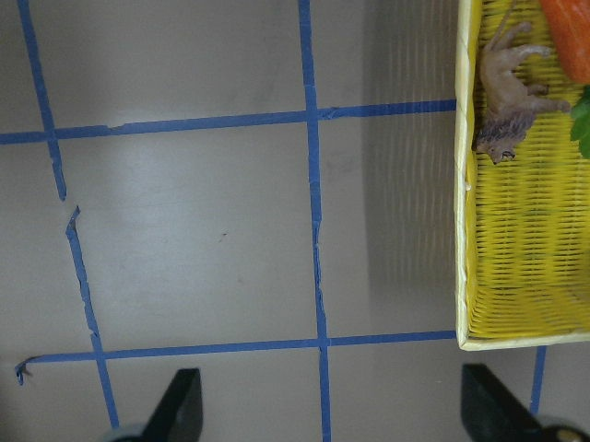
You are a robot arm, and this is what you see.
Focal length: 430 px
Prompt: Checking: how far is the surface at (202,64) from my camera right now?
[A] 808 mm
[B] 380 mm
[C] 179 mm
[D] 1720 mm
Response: B

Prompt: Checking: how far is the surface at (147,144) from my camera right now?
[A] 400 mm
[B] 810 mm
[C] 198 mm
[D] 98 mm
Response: A

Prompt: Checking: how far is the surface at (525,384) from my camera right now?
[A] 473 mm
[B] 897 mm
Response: A

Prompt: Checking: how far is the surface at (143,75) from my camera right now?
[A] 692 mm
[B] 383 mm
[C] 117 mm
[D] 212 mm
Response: B

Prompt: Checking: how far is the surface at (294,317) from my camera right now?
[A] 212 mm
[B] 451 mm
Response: B

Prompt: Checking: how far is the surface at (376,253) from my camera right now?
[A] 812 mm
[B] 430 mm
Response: B

